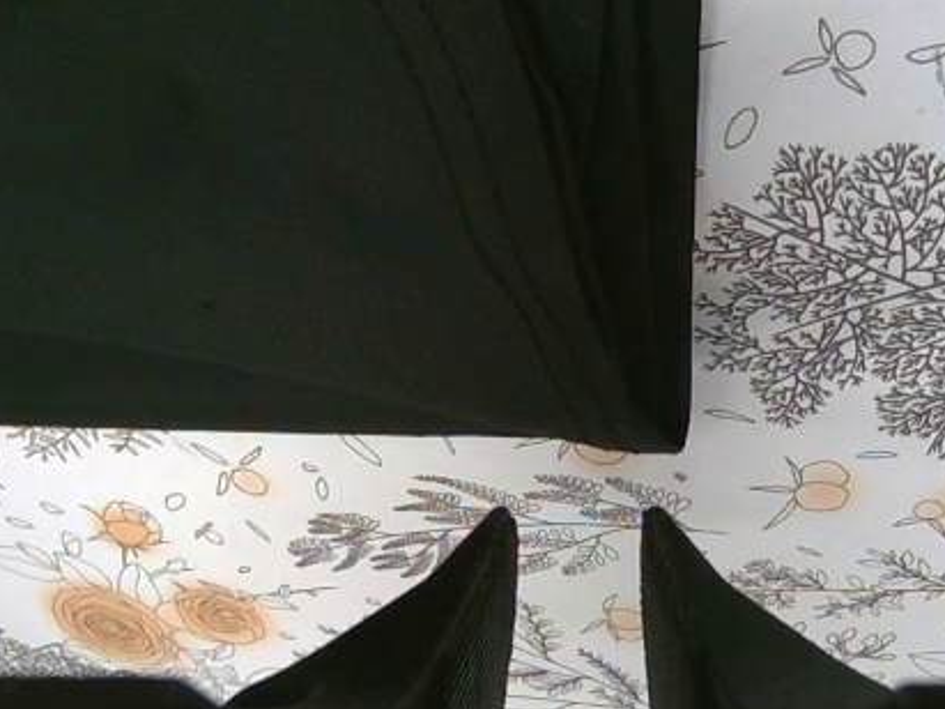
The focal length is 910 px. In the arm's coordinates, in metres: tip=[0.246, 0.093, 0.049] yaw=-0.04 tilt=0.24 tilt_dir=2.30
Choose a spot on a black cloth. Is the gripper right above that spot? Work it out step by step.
Black cloth: pixel (240, 136)
Where the gripper would land: (613, 378)
Gap right in the image: about -0.051 m
Gap up in the image: about 0.058 m
Image right, in the arm's axes = (cos(yaw), sin(yaw)) = (cos(-0.04), sin(-0.04)) = (0.999, -0.040)
Image up, in the arm's axes = (-sin(yaw), cos(yaw)) = (0.040, 0.999)
Move = gap right * image right + gap up * image up = -0.051 * (0.999, -0.040) + 0.058 * (0.040, 0.999) = (-0.049, 0.060) m
Target = tip + move = (0.246, 0.093) + (-0.049, 0.060) = (0.197, 0.153) m
Distance to move = sqrt((-0.049)^2 + 0.060^2) = 0.077 m
Lined up (within 0.02 m)? 0.077 >= 0.02, so no
